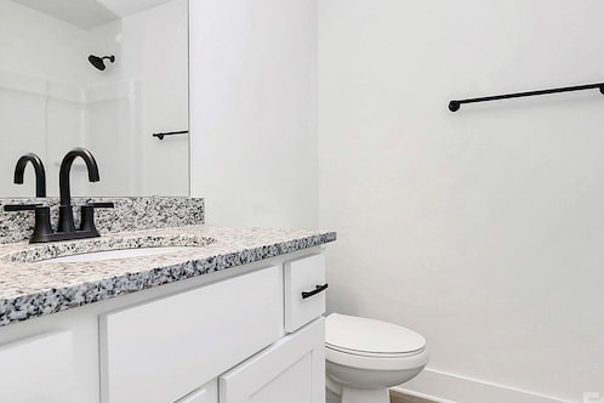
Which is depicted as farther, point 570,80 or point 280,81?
point 280,81

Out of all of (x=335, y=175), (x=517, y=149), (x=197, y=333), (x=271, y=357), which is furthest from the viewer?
(x=335, y=175)

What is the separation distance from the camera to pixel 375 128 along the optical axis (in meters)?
2.00

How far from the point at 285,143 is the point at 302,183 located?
0.80 ft

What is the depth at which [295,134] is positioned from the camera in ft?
6.52

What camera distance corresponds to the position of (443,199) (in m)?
1.81

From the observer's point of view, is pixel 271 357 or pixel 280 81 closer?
pixel 271 357

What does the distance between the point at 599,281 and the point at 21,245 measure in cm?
188

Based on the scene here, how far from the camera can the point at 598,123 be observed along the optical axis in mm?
1479

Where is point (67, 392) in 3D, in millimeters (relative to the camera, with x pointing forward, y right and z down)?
(463, -269, 220)

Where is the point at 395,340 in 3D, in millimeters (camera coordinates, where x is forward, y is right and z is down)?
(1444, 351, 517)

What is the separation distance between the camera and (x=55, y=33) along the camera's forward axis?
42.3 inches

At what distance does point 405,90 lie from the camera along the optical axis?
1909 mm

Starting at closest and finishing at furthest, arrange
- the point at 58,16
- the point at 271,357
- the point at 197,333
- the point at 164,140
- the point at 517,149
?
1. the point at 197,333
2. the point at 271,357
3. the point at 58,16
4. the point at 164,140
5. the point at 517,149

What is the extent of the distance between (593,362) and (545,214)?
60cm

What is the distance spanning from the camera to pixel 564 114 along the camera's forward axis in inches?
60.6

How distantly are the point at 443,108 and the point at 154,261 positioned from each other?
157 centimetres

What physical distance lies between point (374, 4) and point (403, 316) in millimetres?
1576

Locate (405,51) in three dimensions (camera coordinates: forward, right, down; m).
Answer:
(1.90, 0.51, -0.73)

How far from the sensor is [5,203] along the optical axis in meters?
0.92

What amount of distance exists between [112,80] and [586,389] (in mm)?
2039

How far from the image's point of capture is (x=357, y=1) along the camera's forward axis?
80.7 inches
